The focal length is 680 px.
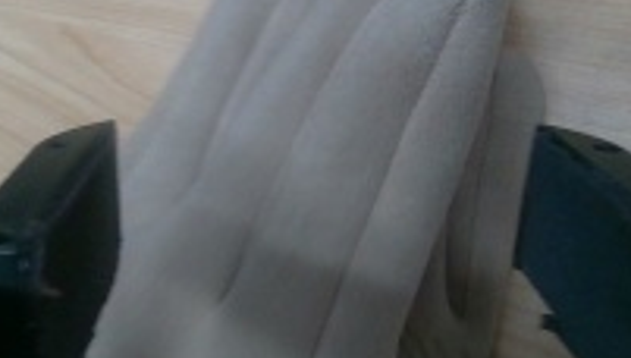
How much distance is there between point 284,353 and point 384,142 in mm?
41

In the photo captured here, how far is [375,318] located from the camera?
113 millimetres

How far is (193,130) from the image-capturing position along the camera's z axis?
0.168m

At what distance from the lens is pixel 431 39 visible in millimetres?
130

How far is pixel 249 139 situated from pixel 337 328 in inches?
2.10

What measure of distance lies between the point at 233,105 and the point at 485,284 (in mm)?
74

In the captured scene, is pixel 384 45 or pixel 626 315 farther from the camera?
pixel 384 45

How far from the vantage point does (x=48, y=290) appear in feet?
0.233

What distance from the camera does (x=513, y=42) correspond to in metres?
0.159

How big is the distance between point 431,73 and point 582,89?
4.0 cm

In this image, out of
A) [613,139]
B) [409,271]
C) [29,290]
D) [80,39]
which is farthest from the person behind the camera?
[80,39]

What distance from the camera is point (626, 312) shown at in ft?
0.251

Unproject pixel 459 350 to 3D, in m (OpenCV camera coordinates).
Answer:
(0.023, 0.028, 0.116)

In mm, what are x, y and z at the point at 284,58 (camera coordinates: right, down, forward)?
(-8, -29, 160)

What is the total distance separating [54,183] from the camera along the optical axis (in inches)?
3.11

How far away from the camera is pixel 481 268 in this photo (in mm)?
124

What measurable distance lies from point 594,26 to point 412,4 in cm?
4.6

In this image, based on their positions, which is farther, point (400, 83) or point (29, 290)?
point (400, 83)

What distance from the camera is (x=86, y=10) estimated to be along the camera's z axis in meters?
0.215

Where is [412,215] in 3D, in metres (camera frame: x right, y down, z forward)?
(0.016, 0.006, 0.117)

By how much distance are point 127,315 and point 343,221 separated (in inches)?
1.99

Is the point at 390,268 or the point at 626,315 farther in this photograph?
the point at 390,268

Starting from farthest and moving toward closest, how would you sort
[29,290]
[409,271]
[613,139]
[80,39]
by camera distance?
[80,39] > [613,139] > [409,271] > [29,290]
